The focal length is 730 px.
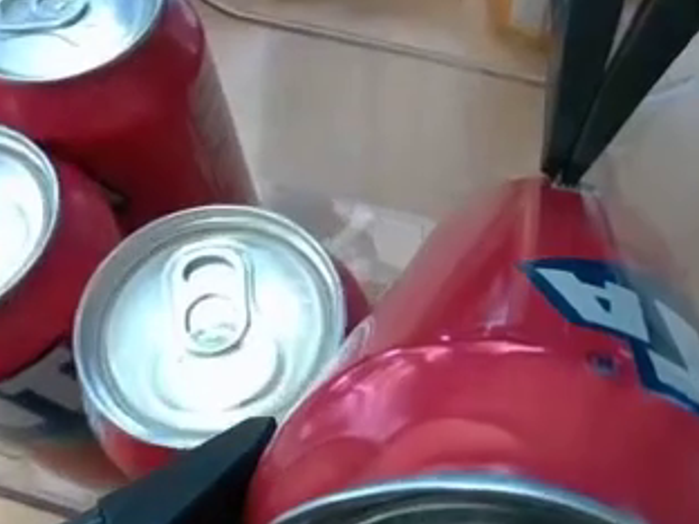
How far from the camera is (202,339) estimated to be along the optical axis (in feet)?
0.460

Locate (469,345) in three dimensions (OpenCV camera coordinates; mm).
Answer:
(13, 9, 76)

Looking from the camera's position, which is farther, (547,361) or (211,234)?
(211,234)

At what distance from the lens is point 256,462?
9.0cm

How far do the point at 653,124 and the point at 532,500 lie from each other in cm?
29.7

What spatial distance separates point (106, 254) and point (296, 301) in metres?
0.052

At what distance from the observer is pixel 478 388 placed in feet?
0.230

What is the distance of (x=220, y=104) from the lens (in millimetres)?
221

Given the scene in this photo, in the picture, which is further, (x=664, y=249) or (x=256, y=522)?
(x=664, y=249)

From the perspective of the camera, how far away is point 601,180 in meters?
0.306

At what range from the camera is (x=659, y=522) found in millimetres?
60

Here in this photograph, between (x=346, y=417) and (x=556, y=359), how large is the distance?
22 mm

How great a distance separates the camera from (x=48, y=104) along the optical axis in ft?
0.601

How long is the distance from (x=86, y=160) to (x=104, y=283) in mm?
58

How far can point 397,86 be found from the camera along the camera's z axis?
0.339 meters

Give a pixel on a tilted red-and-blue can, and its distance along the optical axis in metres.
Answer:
[547,453], 0.063 metres

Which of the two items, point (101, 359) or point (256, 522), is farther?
point (101, 359)

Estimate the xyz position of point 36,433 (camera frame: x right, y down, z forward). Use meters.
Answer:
(-0.077, 0.043, 0.182)
